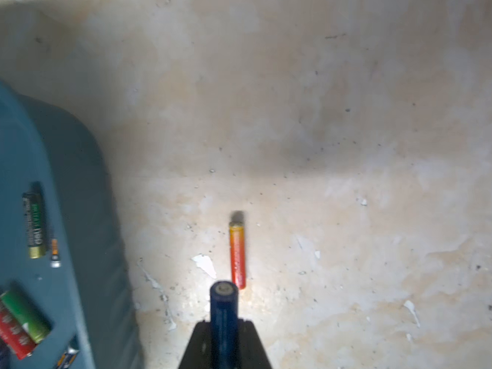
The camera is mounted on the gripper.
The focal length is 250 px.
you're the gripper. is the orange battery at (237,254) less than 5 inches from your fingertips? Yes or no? Yes
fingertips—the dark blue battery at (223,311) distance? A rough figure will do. Something like 0.02 metres.
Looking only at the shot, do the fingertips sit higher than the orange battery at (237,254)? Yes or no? No.
